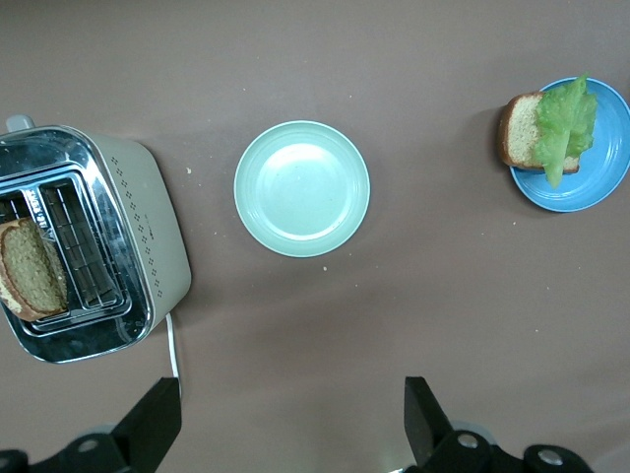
Input: Suppose you drive the end effector forward by 10 cm. Would you still come up short of the toaster at column 93, row 189? Answer yes or no.
Output: Yes
Input: How do I reposition the tool tip sideways and up or down so it's aimed at the toaster at column 93, row 189? I need it in centimetres.
Output: left 22.3, up 9.5
Input: What is the current distance between the fingertips and the mint-green plate at column 302, row 179? I need it in centimetres.
Output: 43.9
Input: Going 52 cm along the direction the fingers point: short of the bread slice at column 33, row 288 still? Answer yes or no.
Output: No
Input: gripper has to go right for the bread slice at column 33, row 288? Answer yes or no.
Output: No
